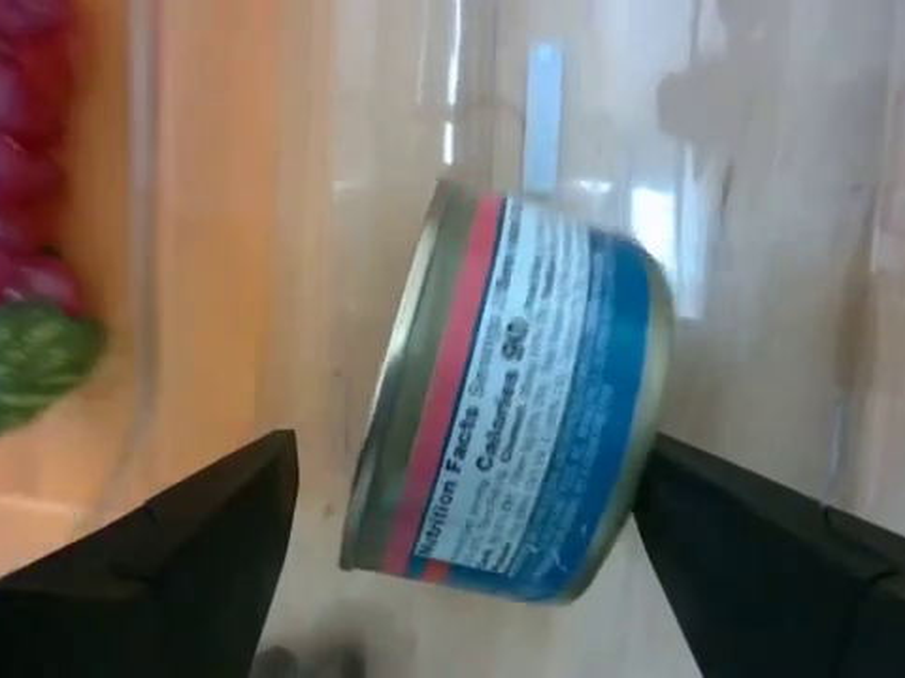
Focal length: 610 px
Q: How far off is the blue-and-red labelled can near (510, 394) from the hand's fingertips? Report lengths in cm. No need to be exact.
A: 2 cm
